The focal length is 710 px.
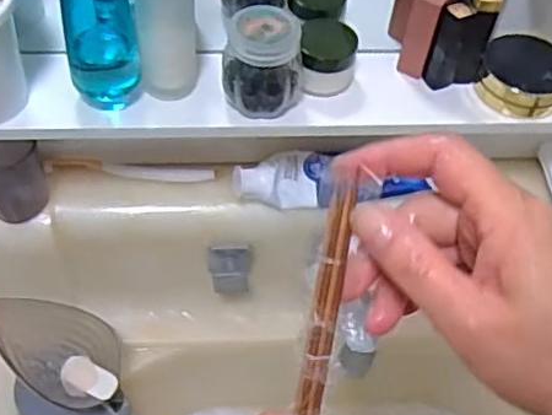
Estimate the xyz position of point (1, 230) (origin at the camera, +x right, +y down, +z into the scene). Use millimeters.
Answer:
(-257, 21, 655)

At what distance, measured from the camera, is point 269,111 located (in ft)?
1.847

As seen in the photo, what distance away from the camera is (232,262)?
0.711 metres

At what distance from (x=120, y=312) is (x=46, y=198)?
15.2cm

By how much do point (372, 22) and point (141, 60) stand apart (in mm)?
211

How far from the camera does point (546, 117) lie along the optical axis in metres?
0.582

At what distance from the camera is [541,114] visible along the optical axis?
0.590 metres

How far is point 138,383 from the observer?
0.766 metres

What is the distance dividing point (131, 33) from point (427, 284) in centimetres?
35.7

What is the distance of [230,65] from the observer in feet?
1.751

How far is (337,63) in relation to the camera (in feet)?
1.852

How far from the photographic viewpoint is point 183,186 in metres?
0.692

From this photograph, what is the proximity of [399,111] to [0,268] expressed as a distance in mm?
402

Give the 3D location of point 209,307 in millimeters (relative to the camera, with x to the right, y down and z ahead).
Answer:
(-74, 110, 774)

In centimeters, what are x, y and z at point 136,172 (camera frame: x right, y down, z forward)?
(-13.4, -3.3, 67.8)

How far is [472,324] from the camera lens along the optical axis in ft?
0.829

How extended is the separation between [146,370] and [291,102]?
1.194 feet
